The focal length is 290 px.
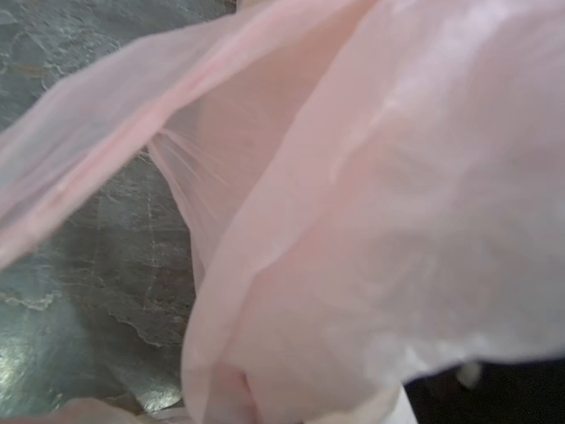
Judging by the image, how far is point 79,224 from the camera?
94 millimetres

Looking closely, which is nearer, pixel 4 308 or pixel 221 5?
pixel 4 308

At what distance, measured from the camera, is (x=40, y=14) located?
8.8 centimetres

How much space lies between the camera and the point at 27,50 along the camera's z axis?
0.09m

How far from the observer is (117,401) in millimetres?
100

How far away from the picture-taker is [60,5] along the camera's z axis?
0.297ft

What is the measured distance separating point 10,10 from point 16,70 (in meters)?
0.02

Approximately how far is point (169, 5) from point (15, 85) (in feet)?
0.20

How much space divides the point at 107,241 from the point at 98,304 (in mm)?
20

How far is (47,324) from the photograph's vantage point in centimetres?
9.0

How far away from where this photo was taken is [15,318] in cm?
8.6

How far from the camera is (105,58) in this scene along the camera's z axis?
9.7cm

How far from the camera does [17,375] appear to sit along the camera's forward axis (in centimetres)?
8.6

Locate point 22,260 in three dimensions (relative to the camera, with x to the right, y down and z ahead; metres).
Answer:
(-0.084, 0.015, 0.086)

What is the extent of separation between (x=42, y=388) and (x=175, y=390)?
0.04 m

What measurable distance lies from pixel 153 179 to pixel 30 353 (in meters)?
0.07

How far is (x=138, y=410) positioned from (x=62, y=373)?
29 mm

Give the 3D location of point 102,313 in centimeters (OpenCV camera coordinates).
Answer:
(-6.4, 3.3, 9.8)

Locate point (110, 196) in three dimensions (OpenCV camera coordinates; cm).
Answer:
(-6.2, -0.5, 9.8)

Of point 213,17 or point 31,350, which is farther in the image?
point 213,17
